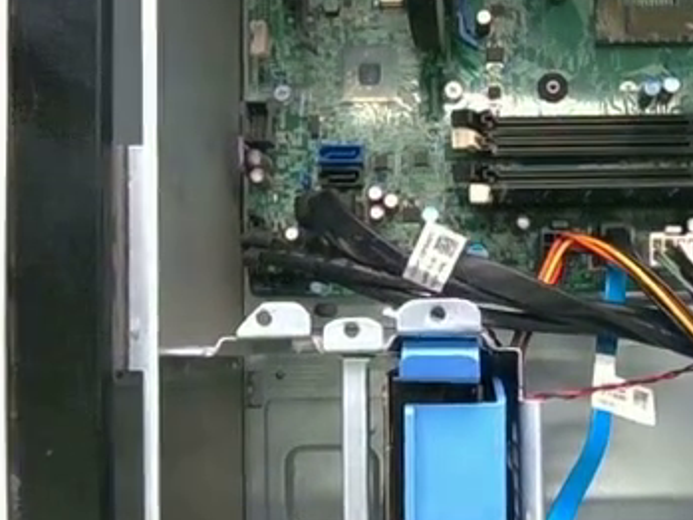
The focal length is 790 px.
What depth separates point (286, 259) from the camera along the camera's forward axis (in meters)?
0.267

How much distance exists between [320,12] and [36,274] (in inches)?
7.79

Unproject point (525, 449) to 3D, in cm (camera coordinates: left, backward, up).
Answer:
(-3.9, -16.8, -4.2)

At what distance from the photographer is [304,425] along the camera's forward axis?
31.9cm

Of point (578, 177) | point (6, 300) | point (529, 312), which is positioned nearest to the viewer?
point (6, 300)

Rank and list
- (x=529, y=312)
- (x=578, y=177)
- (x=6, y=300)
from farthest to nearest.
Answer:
(x=578, y=177), (x=529, y=312), (x=6, y=300)

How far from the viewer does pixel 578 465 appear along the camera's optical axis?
0.240 metres

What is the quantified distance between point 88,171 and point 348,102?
171mm

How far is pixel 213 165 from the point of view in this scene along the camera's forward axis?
10.83 inches

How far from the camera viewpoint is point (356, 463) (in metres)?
0.166

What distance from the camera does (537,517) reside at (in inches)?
6.50

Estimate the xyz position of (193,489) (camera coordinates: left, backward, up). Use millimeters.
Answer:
(48, -251, -72)

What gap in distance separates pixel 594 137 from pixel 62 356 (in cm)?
21.3

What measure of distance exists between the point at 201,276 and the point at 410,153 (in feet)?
0.338

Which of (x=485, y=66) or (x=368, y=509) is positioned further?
(x=485, y=66)

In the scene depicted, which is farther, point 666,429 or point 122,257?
point 666,429

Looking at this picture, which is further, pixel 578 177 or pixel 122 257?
pixel 578 177

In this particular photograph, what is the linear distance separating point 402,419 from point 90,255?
0.069 metres

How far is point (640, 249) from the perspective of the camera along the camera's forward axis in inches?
11.10

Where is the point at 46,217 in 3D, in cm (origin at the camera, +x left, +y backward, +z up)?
(5.6, -15.8, 0.8)

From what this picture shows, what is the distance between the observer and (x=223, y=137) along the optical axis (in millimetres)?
290

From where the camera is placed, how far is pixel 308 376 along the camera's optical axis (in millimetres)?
321

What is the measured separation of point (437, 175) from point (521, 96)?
45 millimetres
